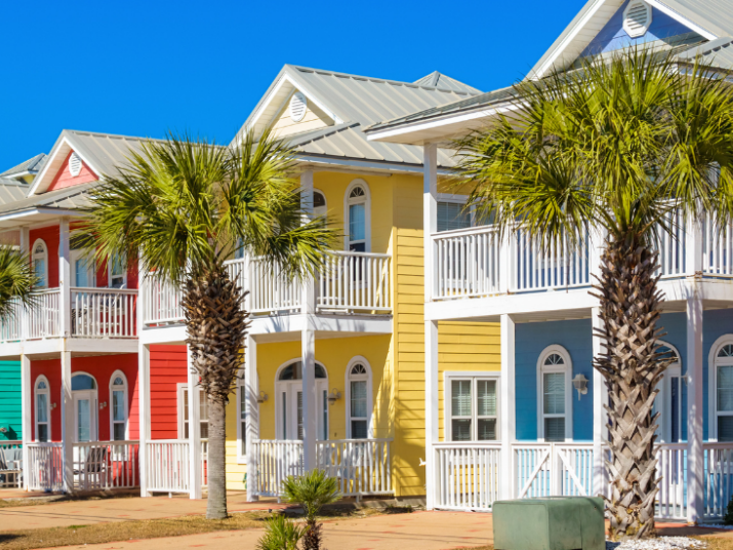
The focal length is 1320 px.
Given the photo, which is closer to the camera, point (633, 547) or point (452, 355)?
point (633, 547)

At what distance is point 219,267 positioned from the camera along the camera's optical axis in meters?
19.0

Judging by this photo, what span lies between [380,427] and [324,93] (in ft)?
22.3

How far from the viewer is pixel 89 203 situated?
88.3 feet

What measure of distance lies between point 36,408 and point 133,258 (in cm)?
1468

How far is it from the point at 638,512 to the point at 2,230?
19423 millimetres

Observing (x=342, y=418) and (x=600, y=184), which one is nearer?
(x=600, y=184)

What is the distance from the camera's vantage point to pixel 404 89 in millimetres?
27818

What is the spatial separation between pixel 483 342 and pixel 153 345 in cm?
794

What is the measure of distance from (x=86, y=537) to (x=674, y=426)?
28.4 ft

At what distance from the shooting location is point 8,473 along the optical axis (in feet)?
99.5

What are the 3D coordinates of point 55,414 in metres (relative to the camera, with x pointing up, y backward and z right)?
(-3.29, -31.47, -7.36)

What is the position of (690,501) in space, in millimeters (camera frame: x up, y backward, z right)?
(-2908, -16924, 4167)

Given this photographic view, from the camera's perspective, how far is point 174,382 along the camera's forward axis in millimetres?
29054

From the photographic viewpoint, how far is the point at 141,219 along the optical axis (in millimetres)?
19974

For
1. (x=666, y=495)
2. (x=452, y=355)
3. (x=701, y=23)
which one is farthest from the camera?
(x=452, y=355)

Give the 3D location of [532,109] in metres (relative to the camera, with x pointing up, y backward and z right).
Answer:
(1.82, -14.48, 1.82)

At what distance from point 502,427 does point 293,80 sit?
10.0m

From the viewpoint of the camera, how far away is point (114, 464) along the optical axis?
2781 cm

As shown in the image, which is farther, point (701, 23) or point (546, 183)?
point (701, 23)

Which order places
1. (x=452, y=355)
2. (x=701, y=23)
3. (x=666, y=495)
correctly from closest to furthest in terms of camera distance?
(x=666, y=495) → (x=701, y=23) → (x=452, y=355)

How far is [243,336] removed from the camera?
64.0 feet

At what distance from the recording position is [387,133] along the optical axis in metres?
20.9
